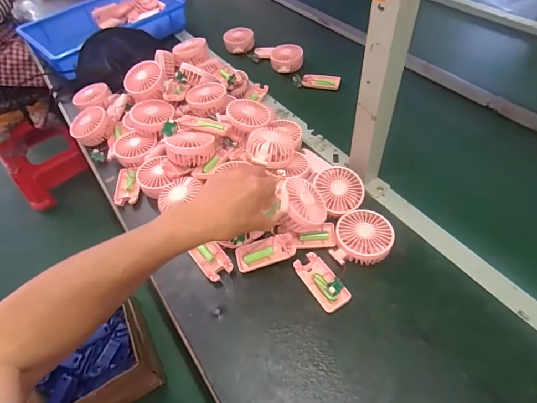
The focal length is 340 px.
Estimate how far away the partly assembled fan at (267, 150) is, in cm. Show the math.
Edge pixels: (245, 148), (295, 149)
Real span ~ 8.9 cm
Span in the image = sqrt((295 - 245)**2 + (149 - 148)**2) = 50 px
Distance from the camera = focal length * real span / span in the image = 340 * 8.9 / 50 = 60.5 cm
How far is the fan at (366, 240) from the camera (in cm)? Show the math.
Edge pixels: (336, 237), (395, 237)
Real span ~ 9.4 cm
Span in the image = 395 - 336 = 59 px
Distance from the camera = focal length * real span / span in the image = 340 * 9.4 / 59 = 54.2 cm
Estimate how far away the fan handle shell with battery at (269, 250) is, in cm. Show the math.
Edge pixels: (236, 261), (296, 241)
Real span ~ 10.0 cm
Span in the image = sqrt((296 - 236)**2 + (261 - 241)**2) = 63 px
Distance from the camera = focal length * real span / span in the image = 340 * 10.0 / 63 = 54.0 cm
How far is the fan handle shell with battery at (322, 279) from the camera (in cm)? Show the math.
Edge pixels: (297, 259), (337, 310)
Real span ~ 9.6 cm
Span in the image = sqrt((337 - 297)**2 + (310 - 259)**2) = 65 px
Distance from the camera = focal length * real span / span in the image = 340 * 9.6 / 65 = 50.2 cm
